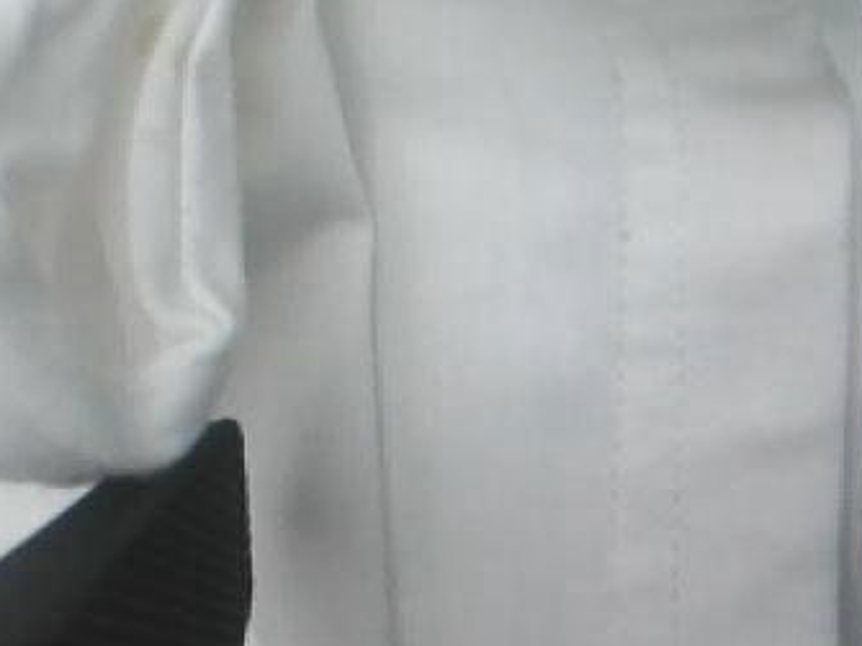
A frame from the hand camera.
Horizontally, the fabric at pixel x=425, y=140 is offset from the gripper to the left.
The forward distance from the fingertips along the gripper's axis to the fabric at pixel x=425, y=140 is 0.026 metres.
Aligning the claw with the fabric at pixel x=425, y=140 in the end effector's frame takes 0.016 metres to the left and 0.029 metres up.
